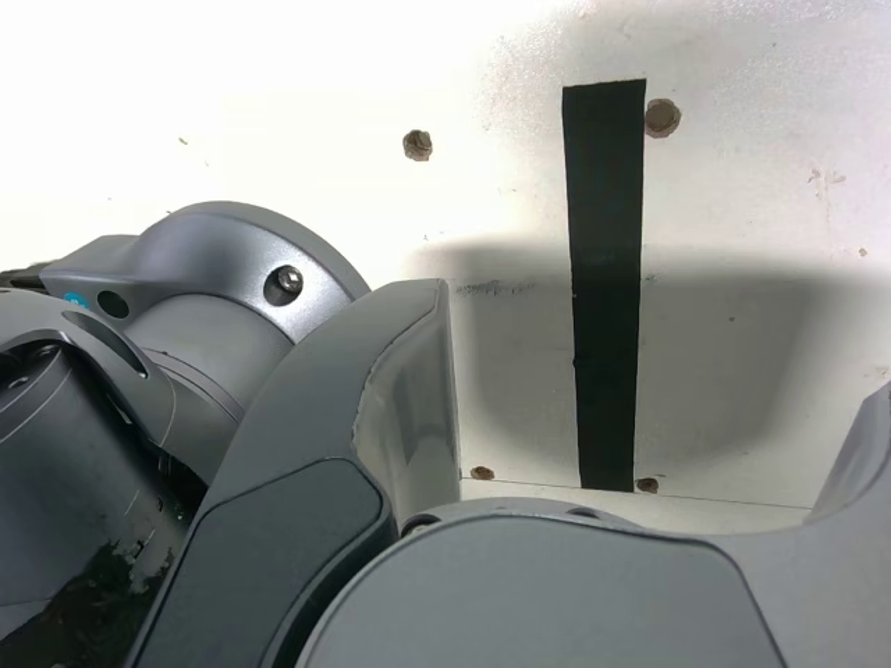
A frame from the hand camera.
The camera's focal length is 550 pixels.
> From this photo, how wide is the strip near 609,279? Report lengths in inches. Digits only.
0.8
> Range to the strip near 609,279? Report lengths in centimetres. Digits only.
16.3
